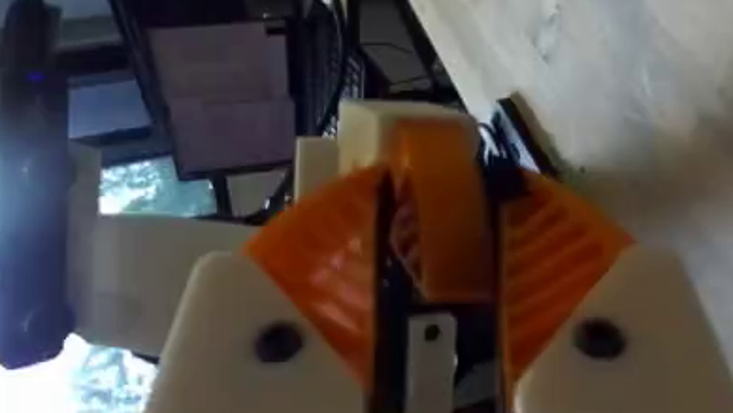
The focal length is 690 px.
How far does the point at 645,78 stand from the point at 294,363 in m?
0.30

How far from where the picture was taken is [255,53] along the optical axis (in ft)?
3.85

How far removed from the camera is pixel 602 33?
38.1 centimetres

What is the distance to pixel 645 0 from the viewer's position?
0.34 metres

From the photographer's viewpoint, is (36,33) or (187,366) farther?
(36,33)

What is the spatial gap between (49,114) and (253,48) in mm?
911

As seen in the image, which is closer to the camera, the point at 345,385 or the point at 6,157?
the point at 345,385

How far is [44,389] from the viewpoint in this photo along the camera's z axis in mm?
2864

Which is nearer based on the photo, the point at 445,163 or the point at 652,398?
the point at 652,398

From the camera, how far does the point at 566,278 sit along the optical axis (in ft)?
0.45

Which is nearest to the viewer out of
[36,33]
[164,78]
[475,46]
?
[36,33]

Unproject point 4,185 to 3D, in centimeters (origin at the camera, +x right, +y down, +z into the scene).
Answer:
(-14.3, -0.9, 28.6)

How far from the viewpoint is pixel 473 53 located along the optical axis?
574 mm

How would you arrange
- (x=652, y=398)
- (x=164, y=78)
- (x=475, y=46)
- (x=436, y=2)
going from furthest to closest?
(x=164, y=78), (x=436, y=2), (x=475, y=46), (x=652, y=398)

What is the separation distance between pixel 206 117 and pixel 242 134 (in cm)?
6.8

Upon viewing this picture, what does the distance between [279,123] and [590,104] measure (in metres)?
0.88

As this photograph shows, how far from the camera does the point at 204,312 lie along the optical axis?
0.13 m

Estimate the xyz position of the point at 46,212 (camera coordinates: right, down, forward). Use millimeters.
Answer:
(-134, 2, 301)

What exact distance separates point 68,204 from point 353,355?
236 millimetres

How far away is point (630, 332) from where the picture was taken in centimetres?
12.0

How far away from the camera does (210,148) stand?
1.25 meters

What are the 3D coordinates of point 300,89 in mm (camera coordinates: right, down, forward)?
(-113, -204, 1198)

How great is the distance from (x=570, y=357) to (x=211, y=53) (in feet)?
3.69
